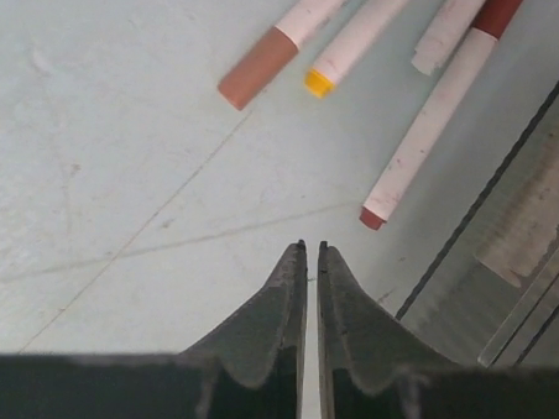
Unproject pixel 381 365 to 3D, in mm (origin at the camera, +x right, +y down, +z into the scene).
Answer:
(14, 21, 71)

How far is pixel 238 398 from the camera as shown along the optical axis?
0.041m

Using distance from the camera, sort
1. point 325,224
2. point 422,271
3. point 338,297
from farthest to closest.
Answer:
point 422,271 > point 325,224 > point 338,297

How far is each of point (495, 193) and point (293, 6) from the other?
9.6cm

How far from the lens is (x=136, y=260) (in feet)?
0.697

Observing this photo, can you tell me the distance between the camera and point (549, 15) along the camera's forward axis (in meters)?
0.220

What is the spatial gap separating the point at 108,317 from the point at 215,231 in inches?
2.15

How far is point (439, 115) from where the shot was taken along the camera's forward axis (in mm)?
214

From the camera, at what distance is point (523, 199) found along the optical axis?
0.160 metres

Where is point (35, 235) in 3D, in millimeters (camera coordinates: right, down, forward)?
(-87, 9, 196)

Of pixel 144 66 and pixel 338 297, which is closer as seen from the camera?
pixel 338 297

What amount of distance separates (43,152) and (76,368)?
0.549 feet

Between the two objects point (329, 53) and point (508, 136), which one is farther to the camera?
point (508, 136)

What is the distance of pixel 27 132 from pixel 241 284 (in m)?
0.102

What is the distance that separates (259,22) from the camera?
18.7 cm

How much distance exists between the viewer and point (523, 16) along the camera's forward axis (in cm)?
21.6

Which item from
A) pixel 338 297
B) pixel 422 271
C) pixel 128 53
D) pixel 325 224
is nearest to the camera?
pixel 338 297

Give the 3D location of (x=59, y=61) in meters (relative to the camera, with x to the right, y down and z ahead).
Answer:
(-0.070, -0.048, 0.175)

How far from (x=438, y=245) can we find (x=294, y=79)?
0.112 meters

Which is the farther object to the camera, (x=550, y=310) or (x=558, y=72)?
(x=558, y=72)

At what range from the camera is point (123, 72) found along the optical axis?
0.181m

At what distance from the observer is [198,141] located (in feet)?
0.653

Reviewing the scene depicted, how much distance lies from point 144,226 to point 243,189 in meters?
0.040
